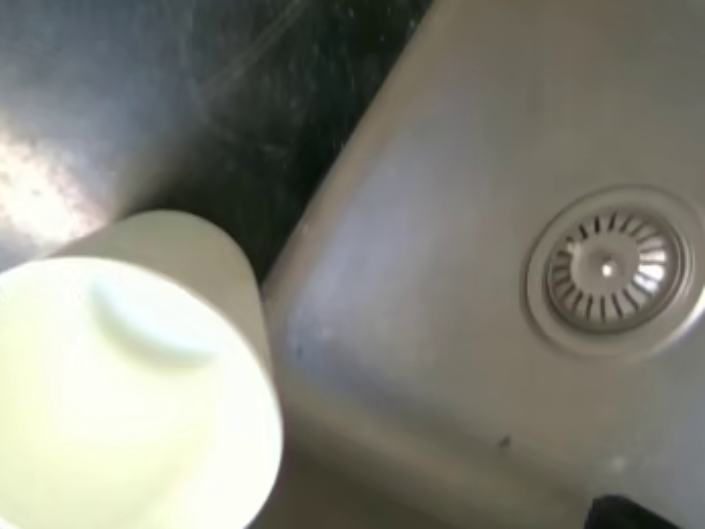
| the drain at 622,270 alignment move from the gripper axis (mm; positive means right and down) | (118, 26) |
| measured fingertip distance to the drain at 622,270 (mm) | 174 |
